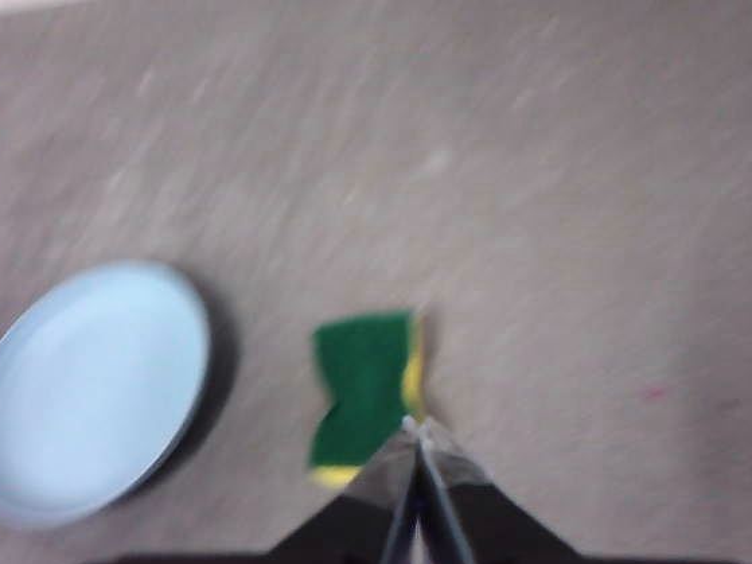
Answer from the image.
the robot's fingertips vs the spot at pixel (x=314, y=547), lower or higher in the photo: Higher
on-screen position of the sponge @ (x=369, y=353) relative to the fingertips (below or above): Above
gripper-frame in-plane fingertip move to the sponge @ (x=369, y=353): Left: 3 centimeters; down: 8 centimeters
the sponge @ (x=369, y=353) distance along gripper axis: 23 centimeters
